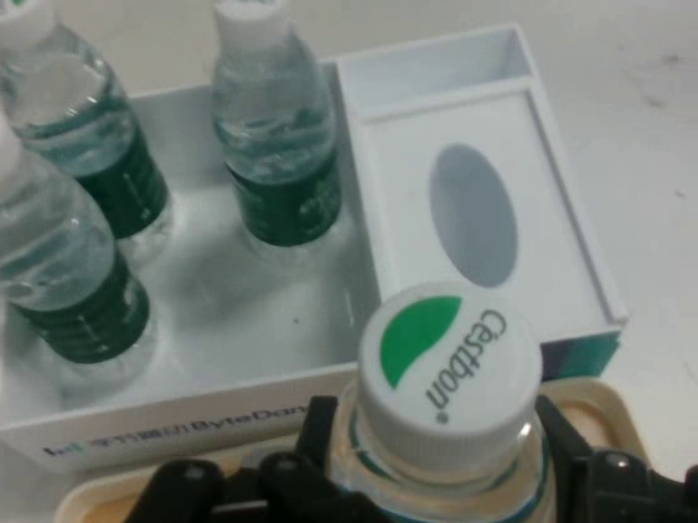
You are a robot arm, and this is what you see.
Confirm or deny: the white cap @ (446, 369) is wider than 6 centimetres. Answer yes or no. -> no
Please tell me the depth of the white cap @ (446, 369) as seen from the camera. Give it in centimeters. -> 13.6 centimetres
